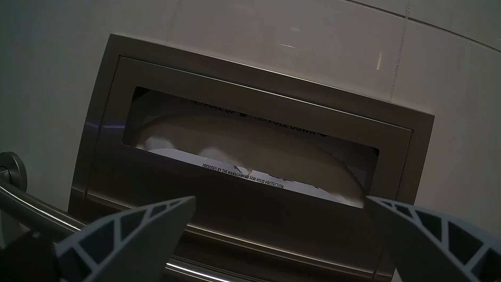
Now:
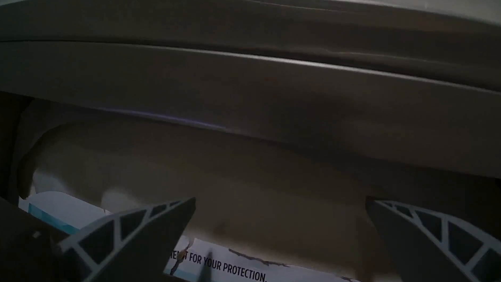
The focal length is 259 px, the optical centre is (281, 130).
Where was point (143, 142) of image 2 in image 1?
[226, 127]
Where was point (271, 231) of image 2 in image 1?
[285, 170]
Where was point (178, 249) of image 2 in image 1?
[244, 174]
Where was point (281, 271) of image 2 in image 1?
[290, 183]
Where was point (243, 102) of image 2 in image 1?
[289, 113]
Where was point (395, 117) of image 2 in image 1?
[337, 123]
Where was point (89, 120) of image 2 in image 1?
[195, 113]
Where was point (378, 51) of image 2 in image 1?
[334, 103]
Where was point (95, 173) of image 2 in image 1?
[196, 140]
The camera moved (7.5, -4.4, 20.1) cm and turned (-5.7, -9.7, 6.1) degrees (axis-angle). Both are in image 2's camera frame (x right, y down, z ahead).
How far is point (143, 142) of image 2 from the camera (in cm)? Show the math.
Same point in image 1: (226, 127)
Lens distortion: small
Corrected for the turn = (226, 127) rotated by (5.7, 9.7, -6.1) degrees = (269, 105)
Disparity in x = 269 − 143 = 126 px
Pixels from centre = 269 − 281 = -12 px
Depth = (focal length × move right − pixels from centre × move ahead) ÷ disparity = (259 × 7.5 − (-12) × 20.1) ÷ 126 = (1942.5 − (-241.2)) ÷ 126 = 2183.7 ÷ 126 = 17.3 cm
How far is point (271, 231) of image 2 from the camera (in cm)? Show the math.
Same point in image 1: (285, 170)
Lens distortion: small
Corrected for the turn = (285, 170) rotated by (5.7, 9.7, -6.1) degrees = (332, 141)
Disparity in y = 141 − 231 = -90 px
Pixels from centre = 141 − 130 = 11 px
Depth = (focal length × move down − pixels from centre × move ahead) ÷ disparity = (259 × (-4.4) − 11 × 20.1) ÷ (-90) = (-1139.6 − 221.1) ÷ (-90) = -1360.7 ÷ (-90) = 15.1 cm
